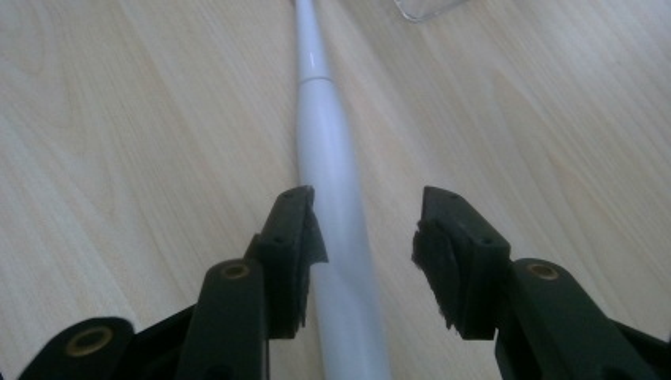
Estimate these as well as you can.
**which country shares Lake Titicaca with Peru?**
Bolivia shares Lake Titicaca with Peru.

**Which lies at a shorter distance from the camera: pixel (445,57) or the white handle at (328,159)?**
The closer one is the white handle at (328,159).

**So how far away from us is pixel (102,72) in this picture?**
6.3 in, roughly.

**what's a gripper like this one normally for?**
grasping and picking things up

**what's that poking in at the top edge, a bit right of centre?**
corner of a clear plastic item

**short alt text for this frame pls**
A black two-jaw gripper over a long white tapered object on a pale wood-grain surface.

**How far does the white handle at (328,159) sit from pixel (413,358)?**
It comes to 3.8 in.

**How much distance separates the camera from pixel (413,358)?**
I'd estimate 6.0 in.

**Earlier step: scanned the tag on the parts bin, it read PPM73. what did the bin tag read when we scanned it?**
The bin tag read PPM73.

